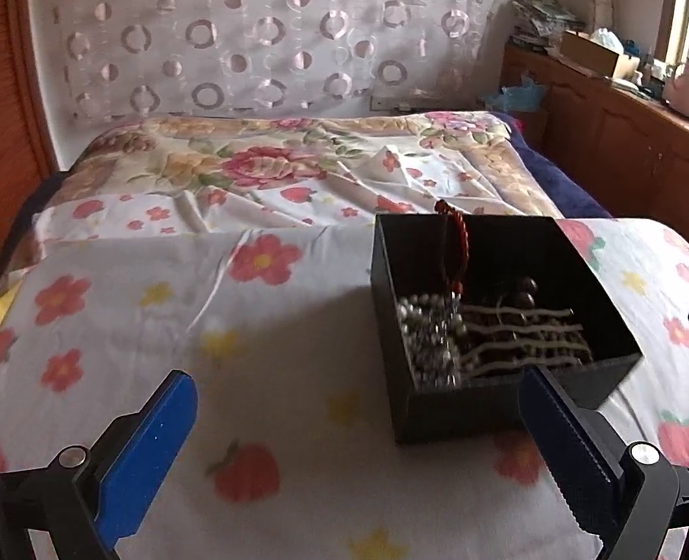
Q: What's the distance between point (489, 344) and point (395, 450)?
(A) 76mm (B) 130mm
A: (A) 76mm
Q: Given point (623, 169) and point (219, 558), return the one closer to the camera.
(A) point (219, 558) (B) point (623, 169)
A: (A) point (219, 558)
Q: please estimate depth for point (634, 486)
(A) 29mm (B) 15mm (C) 55mm
A: (C) 55mm
